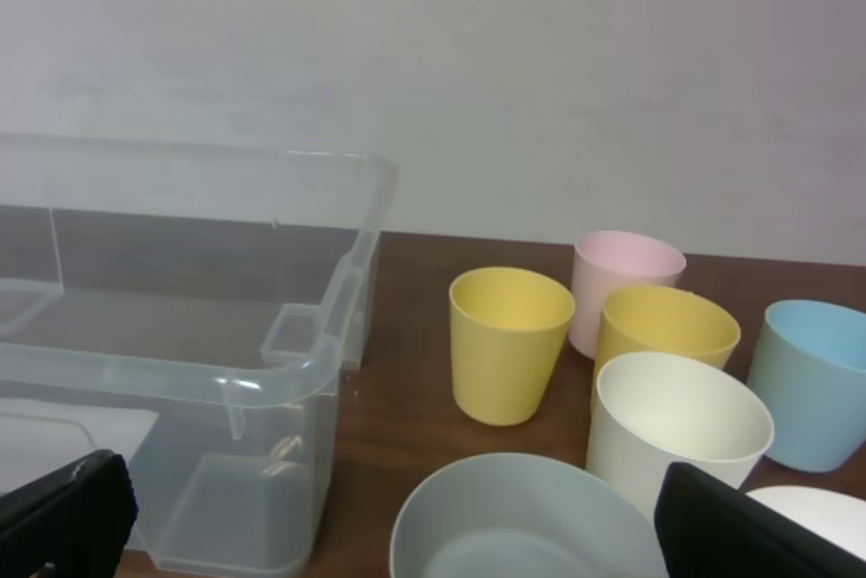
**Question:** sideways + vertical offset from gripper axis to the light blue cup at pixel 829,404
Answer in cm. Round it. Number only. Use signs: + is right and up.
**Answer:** [24, -10]

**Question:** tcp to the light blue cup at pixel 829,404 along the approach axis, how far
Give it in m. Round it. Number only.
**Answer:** 0.17

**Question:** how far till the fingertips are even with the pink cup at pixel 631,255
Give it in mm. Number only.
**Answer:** 328

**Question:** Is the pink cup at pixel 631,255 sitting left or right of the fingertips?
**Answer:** right

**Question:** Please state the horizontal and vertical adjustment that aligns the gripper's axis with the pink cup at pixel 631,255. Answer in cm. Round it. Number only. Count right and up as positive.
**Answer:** [19, -7]

